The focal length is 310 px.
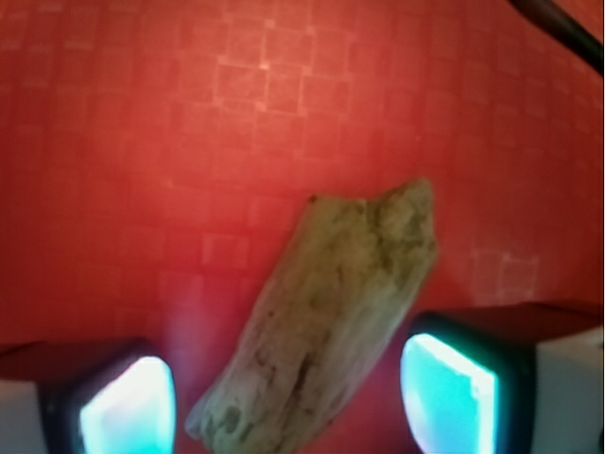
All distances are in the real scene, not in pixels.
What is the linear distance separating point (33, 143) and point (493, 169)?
0.340 ft

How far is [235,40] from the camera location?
0.064 metres

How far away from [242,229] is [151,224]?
19mm

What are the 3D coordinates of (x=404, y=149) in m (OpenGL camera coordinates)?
(0.026, 0.018, -0.070)

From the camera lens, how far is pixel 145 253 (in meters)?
0.066

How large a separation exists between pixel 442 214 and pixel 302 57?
4.7 centimetres

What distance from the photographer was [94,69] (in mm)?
61

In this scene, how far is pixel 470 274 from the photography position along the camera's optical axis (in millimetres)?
74

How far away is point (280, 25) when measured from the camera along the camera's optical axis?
64 mm

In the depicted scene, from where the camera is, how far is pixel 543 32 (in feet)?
0.230

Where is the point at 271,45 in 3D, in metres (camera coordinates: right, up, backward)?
(-0.003, 0.039, -0.064)

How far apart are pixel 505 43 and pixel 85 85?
0.316ft

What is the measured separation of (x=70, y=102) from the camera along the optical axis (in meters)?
0.061

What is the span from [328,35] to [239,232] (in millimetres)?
47

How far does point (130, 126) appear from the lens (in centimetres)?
6.3

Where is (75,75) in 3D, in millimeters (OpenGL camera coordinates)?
(-44, 33, -61)

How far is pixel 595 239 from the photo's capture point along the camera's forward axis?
78 mm
